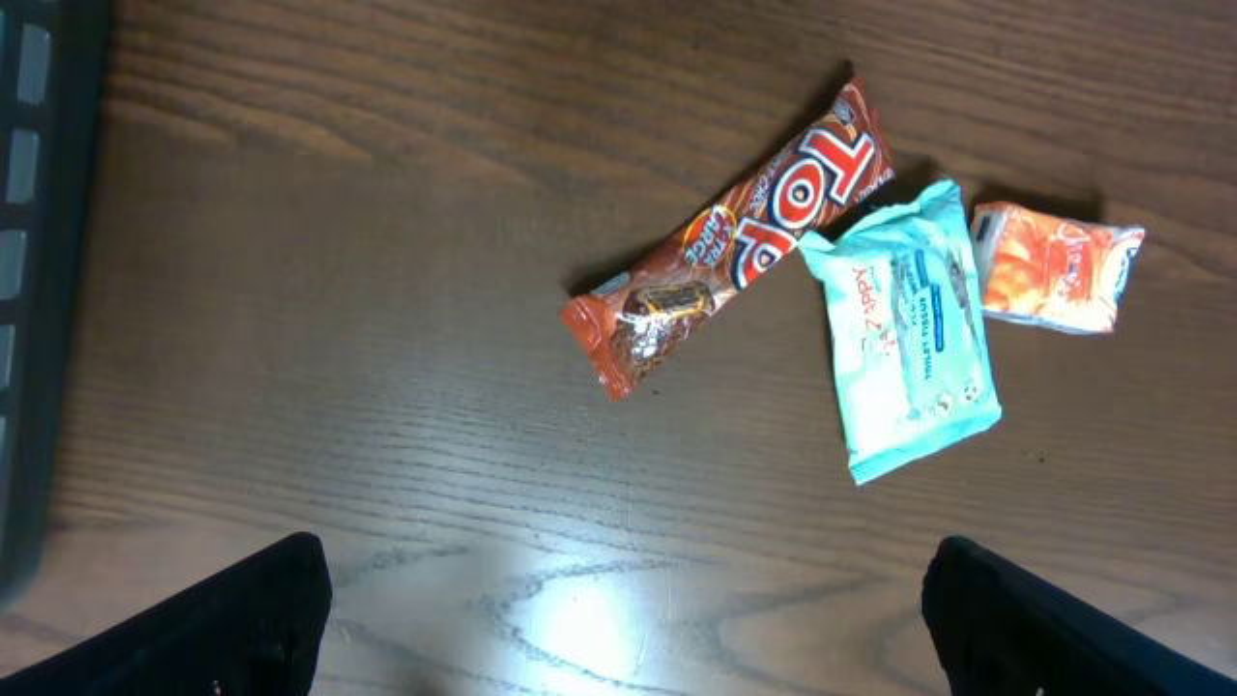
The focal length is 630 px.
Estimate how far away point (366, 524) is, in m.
0.307
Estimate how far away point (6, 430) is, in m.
0.249
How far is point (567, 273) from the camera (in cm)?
30.0
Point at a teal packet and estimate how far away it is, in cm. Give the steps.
Pixel: (895, 271)
Edges: (878, 211), (932, 451)
Apparent size = √((932 - 878)² + (451 - 211)²) = 246 px
Physical size ≈ 11.9 cm
Depth = focal length · physical size / apparent size = 630 · 11.9 / 246 = 30.5 cm
